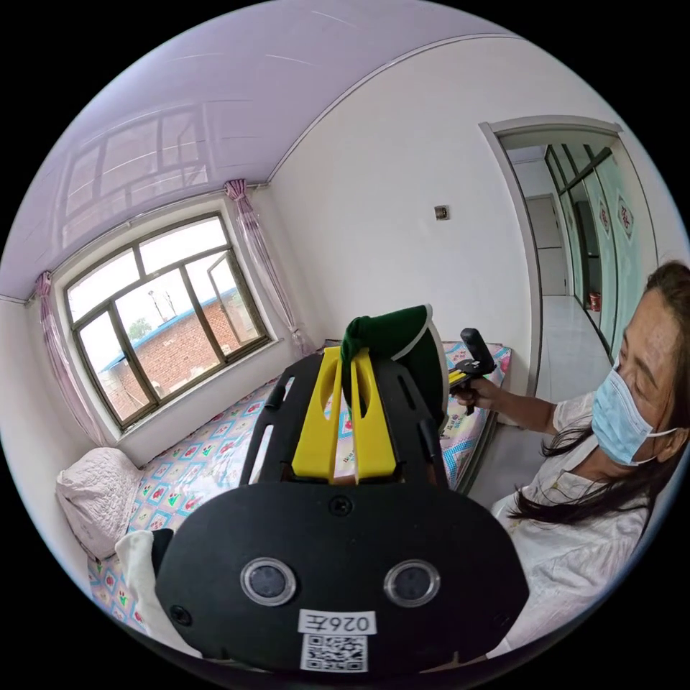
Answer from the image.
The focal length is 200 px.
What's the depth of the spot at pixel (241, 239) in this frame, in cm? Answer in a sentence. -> From where the picture was taken, the spot at pixel (241, 239) is about 208.9 centimeters away.
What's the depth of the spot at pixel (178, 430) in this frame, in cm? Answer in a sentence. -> From where the picture was taken, the spot at pixel (178, 430) is about 173.8 centimeters away.
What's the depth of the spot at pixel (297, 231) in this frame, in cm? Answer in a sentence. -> From where the picture was taken, the spot at pixel (297, 231) is about 216.6 centimeters away.
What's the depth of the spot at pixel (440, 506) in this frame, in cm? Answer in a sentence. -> From where the picture was taken, the spot at pixel (440, 506) is about 4.5 centimeters away.
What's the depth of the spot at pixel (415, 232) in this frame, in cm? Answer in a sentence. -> From where the picture was taken, the spot at pixel (415, 232) is about 132.4 centimeters away.
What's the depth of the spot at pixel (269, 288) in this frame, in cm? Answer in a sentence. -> From where the picture was taken, the spot at pixel (269, 288) is about 227.8 centimeters away.
